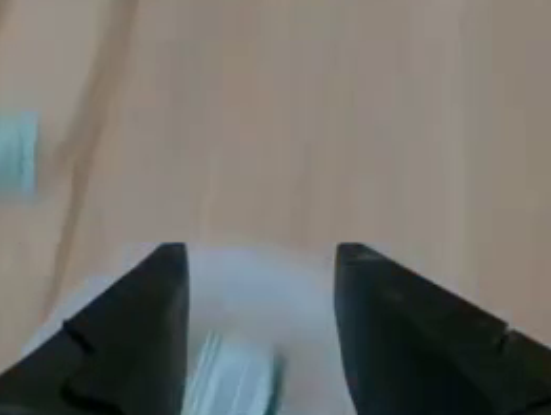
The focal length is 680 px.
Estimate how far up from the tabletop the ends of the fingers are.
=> Approx. 13 centimetres.
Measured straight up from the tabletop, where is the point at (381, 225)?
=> Approx. 0 centimetres.
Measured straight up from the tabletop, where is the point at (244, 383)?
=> Approx. 2 centimetres.
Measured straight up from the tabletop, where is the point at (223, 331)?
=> Approx. 2 centimetres.
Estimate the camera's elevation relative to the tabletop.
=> Approx. 24 centimetres.
